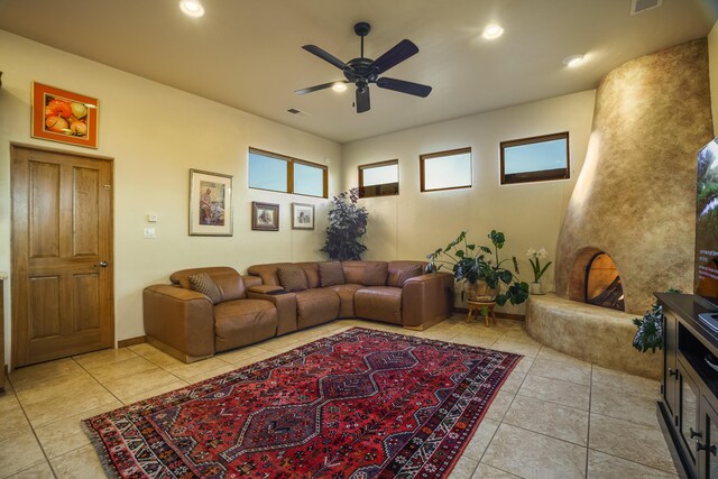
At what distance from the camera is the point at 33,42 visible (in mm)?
3041

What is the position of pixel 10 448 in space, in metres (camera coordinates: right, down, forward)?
(-1.96, 1.17, 1.83)

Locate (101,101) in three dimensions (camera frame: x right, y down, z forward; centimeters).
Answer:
(-274, -147, 345)

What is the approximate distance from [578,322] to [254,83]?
4.40 metres

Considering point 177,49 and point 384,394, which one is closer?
point 384,394

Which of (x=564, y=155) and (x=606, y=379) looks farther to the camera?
(x=564, y=155)

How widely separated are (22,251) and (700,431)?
4.92 m

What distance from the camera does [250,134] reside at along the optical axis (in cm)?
486

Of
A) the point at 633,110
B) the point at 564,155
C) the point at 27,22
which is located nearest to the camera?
the point at 27,22

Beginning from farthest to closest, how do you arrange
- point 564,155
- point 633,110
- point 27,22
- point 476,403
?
point 564,155, point 633,110, point 27,22, point 476,403

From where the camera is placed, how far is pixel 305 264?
5270 mm

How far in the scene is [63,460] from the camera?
5.64 ft

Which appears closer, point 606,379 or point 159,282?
point 606,379

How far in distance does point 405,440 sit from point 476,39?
3.36 metres

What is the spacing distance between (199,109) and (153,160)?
0.94m

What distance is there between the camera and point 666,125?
306 cm

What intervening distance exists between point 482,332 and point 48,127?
17.0ft

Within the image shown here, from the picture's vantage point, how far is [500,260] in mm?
4785

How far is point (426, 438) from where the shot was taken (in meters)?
1.89

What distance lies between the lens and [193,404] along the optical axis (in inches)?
90.3

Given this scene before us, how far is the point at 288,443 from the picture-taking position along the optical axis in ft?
6.05

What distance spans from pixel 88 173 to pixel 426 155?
4570mm

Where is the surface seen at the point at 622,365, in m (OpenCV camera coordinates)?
(2.30, 1.10, 2.83)
